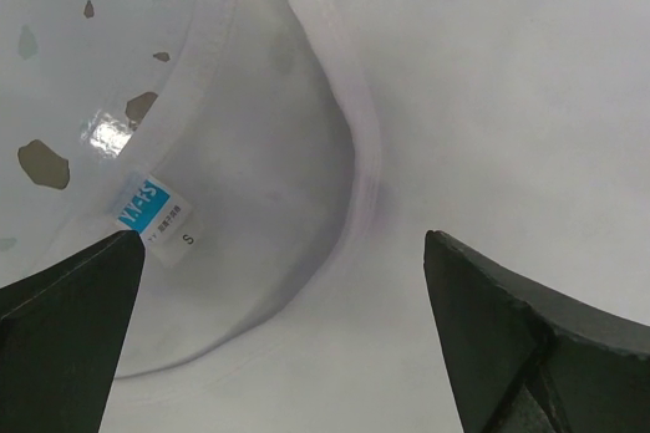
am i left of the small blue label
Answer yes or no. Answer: No
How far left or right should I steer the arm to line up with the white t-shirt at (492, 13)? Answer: 7.0 cm right
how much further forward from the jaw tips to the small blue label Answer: 2.3 cm
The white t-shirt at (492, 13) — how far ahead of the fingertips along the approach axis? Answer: 6.3 cm
